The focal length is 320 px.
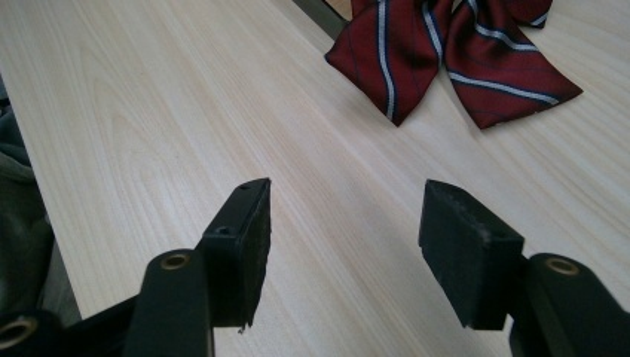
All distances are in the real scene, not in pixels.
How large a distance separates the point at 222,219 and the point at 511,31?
0.212m

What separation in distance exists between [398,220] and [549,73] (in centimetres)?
12.5

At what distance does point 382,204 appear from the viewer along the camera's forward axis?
0.186 m

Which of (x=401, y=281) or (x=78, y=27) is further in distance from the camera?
(x=78, y=27)

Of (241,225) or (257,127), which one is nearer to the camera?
(241,225)

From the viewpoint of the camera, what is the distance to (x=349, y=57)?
0.601ft

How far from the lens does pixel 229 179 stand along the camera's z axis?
206 mm

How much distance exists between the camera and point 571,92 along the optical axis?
184 millimetres

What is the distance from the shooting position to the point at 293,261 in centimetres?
18.3

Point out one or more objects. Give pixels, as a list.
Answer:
- red striped bow tie [452,51]

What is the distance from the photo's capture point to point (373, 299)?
170mm

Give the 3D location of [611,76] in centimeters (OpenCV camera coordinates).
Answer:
(17.5, -6.0, 19.0)

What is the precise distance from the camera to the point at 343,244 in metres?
0.182

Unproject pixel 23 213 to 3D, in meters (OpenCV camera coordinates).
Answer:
(-0.264, 0.032, 0.291)

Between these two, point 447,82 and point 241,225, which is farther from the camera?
point 447,82

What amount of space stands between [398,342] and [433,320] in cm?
2.1

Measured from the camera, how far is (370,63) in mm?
186

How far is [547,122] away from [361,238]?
5.03 inches
